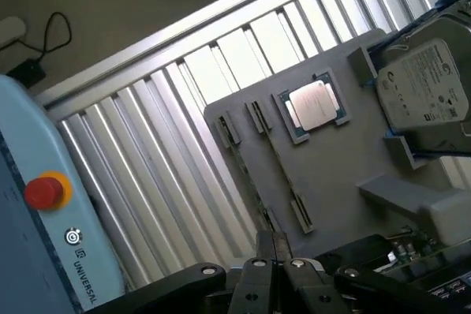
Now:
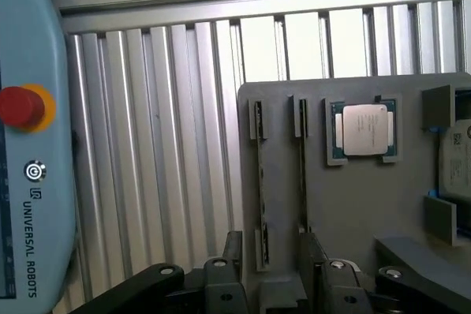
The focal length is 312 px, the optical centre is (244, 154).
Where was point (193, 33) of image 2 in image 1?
[152, 83]
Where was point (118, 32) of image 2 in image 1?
[94, 105]
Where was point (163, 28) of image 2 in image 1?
[127, 88]
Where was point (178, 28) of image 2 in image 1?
[138, 83]
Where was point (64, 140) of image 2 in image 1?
[86, 205]
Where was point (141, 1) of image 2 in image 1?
[102, 75]
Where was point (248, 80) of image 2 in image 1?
[208, 102]
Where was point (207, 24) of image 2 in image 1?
[160, 71]
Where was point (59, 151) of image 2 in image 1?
[85, 215]
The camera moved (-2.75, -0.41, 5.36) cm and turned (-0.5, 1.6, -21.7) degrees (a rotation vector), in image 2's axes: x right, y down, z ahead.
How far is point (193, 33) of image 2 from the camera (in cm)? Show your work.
In image 1: (152, 83)
Lens distortion: small
Corrected for the turn = (152, 83) rotated by (0.5, -1.6, 21.7) degrees = (176, 49)
Parallax in x = 176 - 193 = -17 px
Pixels from centre = 176 - 244 = -68 px
Depth = (focal length * move right - pixels from centre * move ahead) / parallax = (312 * (-2.75) - (-68) * 5.36) / (-17) = (-858 - (-364.48)) / (-17) = -493.52 / (-17) = 29.0 cm
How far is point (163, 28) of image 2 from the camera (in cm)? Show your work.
In image 1: (127, 88)
Lens distortion: small
Corrected for the turn = (127, 88) rotated by (0.5, -1.6, 21.7) degrees = (151, 44)
Parallax in y = 44 - 28 = 16 px
Pixels from centre = 44 - 154 = -110 px
Depth = (focal length * move down - pixels from centre * move ahead) / parallax = (312 * (-0.41) - (-110) * 5.36) / 16 = (-127.92 - (-589.6)) / 16 = 461.68 / 16 = 28.9 cm
